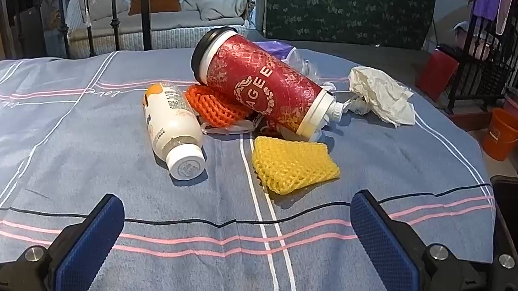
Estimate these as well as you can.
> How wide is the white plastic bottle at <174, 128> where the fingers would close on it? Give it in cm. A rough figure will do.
Roughly 6 centimeters
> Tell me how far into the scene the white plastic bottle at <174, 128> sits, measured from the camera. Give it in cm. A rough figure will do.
Roughly 31 centimeters
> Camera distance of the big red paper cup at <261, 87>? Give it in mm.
Roughly 346 millimeters
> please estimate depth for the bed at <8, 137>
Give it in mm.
Roughly 339 millimeters
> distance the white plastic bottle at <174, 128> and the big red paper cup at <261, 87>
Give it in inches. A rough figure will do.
Roughly 5 inches
